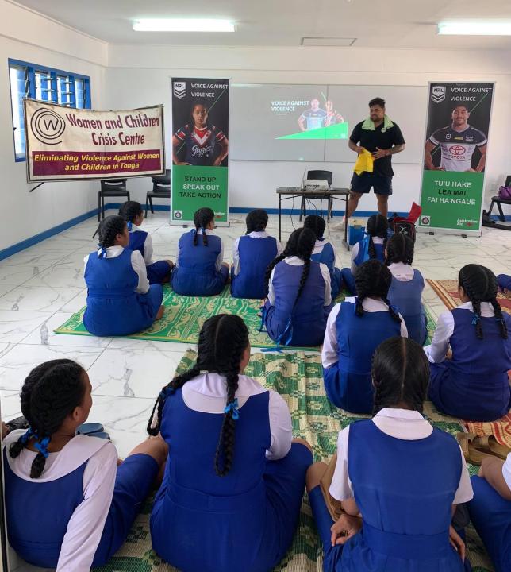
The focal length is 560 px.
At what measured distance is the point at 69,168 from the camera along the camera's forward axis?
6.75 metres

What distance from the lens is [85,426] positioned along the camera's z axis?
9.00ft

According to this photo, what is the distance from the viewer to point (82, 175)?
22.8ft

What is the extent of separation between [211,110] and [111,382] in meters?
5.21

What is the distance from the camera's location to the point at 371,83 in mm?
8930

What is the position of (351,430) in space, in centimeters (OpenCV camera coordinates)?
(28, 42, 163)

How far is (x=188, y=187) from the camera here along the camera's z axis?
26.1ft

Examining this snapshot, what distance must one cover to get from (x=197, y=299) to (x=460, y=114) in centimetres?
482

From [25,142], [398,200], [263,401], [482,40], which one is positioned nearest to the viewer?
[263,401]

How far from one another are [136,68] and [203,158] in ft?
8.30

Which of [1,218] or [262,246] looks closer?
[262,246]

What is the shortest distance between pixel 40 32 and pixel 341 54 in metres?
4.47

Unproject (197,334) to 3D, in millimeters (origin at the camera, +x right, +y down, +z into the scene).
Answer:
(-423, 348, 4094)

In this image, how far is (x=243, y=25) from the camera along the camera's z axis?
714cm

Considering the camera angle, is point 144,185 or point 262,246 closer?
point 262,246

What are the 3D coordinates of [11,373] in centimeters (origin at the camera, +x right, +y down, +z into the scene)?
(-148, 53, 343)

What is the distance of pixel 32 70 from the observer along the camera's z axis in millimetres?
6723

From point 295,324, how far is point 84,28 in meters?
6.02

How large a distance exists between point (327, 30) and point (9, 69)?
13.1ft

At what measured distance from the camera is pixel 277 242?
471 centimetres

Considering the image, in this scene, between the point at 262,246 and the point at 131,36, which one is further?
the point at 131,36

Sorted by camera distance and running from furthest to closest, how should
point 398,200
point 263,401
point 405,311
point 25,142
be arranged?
point 398,200
point 25,142
point 405,311
point 263,401

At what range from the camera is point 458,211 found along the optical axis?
25.8ft
